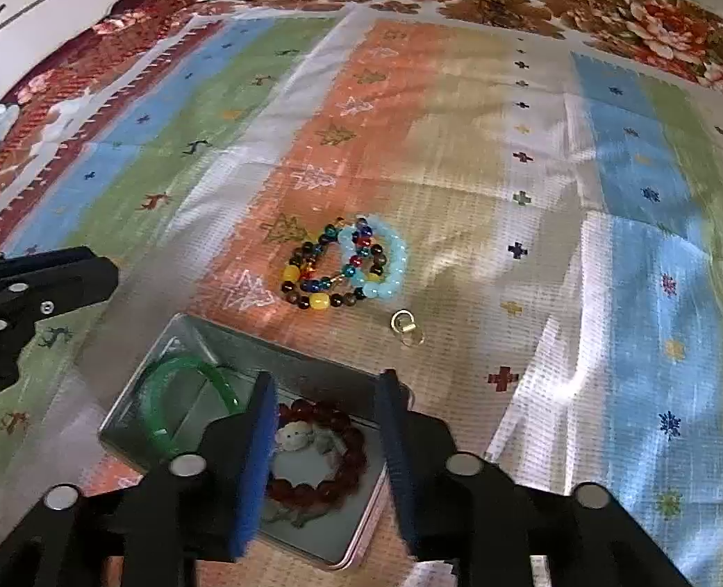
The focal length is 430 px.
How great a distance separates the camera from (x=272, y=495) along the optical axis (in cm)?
22.3

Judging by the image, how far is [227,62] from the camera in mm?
550

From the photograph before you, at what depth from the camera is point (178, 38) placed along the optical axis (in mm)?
643

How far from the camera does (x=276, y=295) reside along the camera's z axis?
1.032 feet

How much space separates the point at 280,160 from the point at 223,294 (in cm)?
16.5

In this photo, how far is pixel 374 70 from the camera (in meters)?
0.499

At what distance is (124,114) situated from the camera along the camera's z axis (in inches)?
19.41

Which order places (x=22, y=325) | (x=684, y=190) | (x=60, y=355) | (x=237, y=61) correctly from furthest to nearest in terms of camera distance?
(x=237, y=61) → (x=684, y=190) → (x=60, y=355) → (x=22, y=325)

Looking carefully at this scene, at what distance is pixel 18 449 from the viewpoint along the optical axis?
0.754 ft

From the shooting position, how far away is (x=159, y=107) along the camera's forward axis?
19.26 inches

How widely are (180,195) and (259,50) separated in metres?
0.332

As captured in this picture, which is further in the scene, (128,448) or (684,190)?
(684,190)

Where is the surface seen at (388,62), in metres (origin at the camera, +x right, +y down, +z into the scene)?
(0.040, -0.308, 0.511)

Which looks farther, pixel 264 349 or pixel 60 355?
pixel 60 355

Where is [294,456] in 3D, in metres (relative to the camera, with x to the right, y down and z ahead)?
(-0.039, 0.097, 0.239)

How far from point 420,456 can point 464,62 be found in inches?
22.01

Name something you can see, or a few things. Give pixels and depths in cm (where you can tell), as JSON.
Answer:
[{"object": "small gold ring", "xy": [406, 327]}, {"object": "floral bedspread", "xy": [648, 18], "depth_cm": 56.9}, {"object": "grey metal tin", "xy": [189, 347], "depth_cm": 23.9}, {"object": "dark red bead bracelet", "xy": [356, 455]}, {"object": "green bangle", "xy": [169, 386]}, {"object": "pale blue bead bracelet", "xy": [384, 261]}]

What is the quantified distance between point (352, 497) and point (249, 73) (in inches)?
21.01
